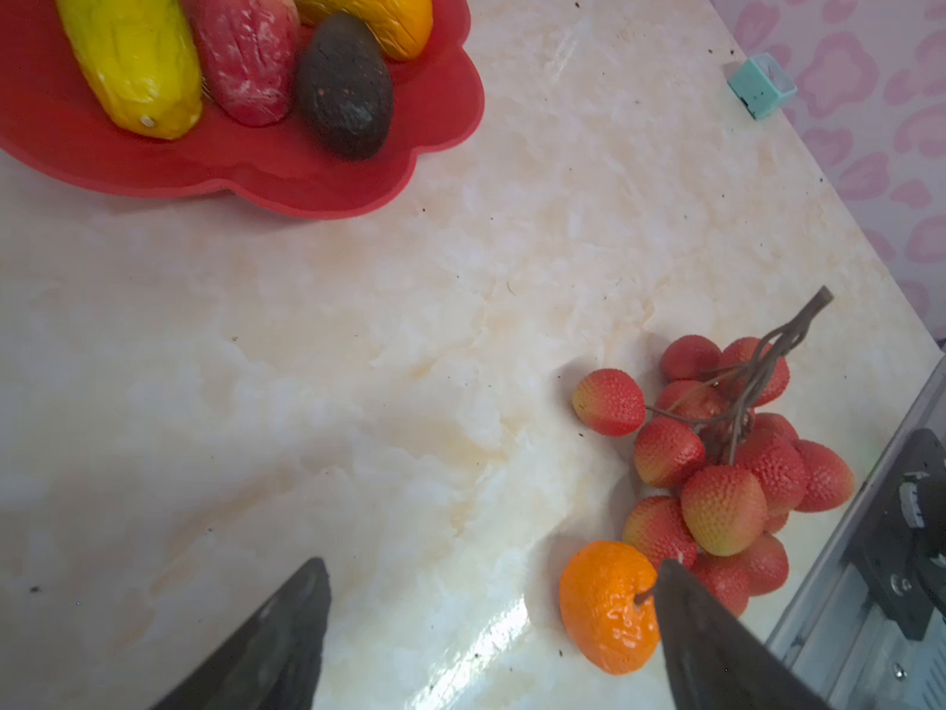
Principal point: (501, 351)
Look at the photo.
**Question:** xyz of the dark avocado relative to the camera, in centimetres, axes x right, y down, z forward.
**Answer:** [-7.1, -12.2, 19.3]

